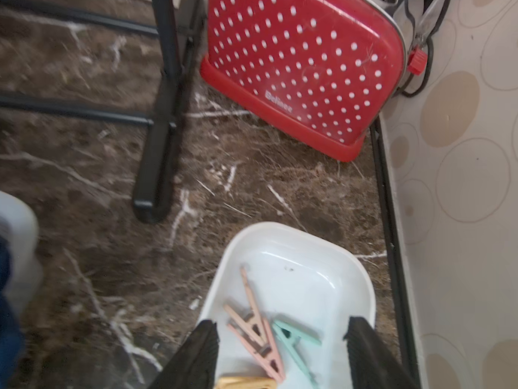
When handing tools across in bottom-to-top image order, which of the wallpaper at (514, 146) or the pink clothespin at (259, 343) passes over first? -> the pink clothespin
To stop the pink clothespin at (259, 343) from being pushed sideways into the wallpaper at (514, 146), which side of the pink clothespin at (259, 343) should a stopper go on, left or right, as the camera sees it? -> right
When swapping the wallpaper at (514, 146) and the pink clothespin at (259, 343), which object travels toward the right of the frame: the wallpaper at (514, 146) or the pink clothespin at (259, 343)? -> the pink clothespin
